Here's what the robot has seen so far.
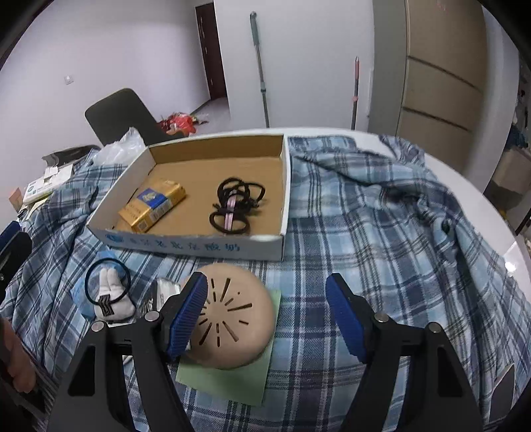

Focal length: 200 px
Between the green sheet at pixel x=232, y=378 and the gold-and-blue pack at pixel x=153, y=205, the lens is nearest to the green sheet.
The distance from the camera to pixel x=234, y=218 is 22.0cm.
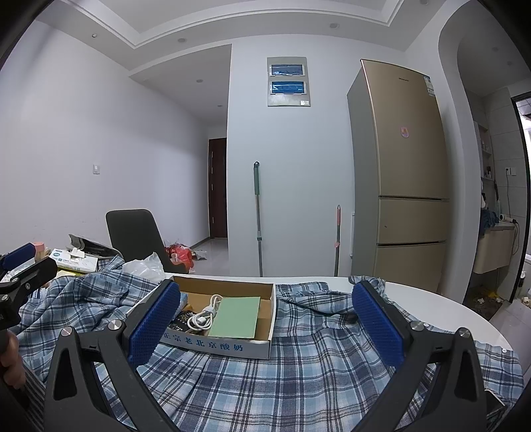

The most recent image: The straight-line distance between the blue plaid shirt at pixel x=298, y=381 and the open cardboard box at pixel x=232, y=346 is 10.2cm.
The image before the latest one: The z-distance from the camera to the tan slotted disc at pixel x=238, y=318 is 12.7cm.
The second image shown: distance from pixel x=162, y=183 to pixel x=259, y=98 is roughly 189.8cm
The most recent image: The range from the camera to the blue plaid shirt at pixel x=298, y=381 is 19.5cm.
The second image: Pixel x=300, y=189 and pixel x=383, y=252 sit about 73.1cm from each other.
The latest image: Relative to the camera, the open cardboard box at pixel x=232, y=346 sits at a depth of 23.9cm.
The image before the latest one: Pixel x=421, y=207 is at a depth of 17.5cm.
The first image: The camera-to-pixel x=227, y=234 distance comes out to 19.7cm.
